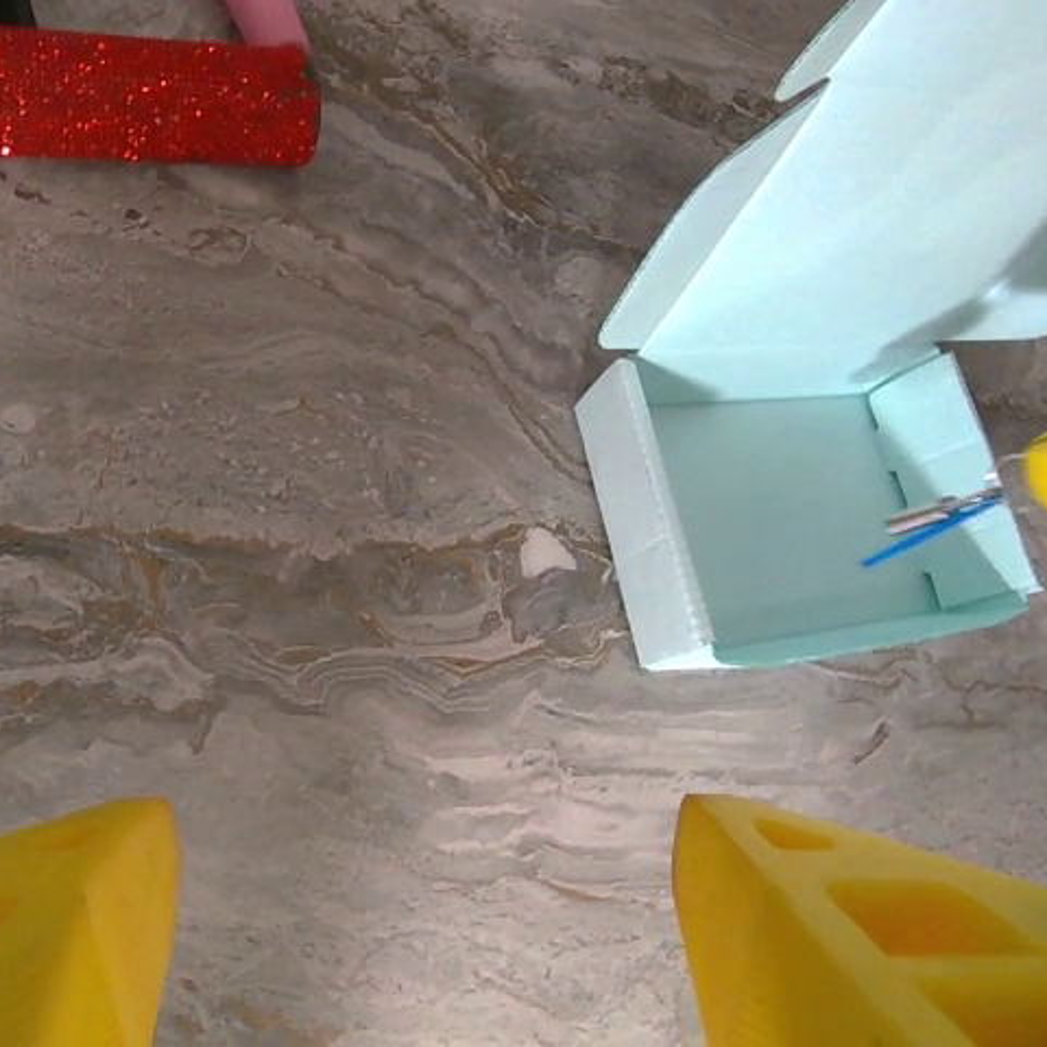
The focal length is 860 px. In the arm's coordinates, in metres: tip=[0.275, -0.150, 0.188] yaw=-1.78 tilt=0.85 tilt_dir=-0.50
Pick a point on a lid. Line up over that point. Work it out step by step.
Lid: at (917, 206)
Spot straight below the gripper: (242, 846)
Gap right in the image ≈ 0.178 m
Gap up in the image ≈ 0.183 m
Image right, in the arm's axes = (cos(yaw), sin(yaw)) = (cos(-1.78), sin(-1.78)) = (-0.208, -0.978)
Image up, in the arm's axes = (-sin(yaw), cos(yaw)) = (0.978, -0.208)
Move = gap right · image right + gap up · image up = 0.178 · (-0.208, -0.978) + 0.183 · (0.978, -0.208) = (0.142, -0.212) m
Target = tip + move = (0.275, -0.150) + (0.142, -0.212) = (0.417, -0.362) m
Length of the move = √(0.142² + (-0.212)²) = 0.255 m
Lined up already (within 0.02 m)? 0.255 ≥ 0.02, so no
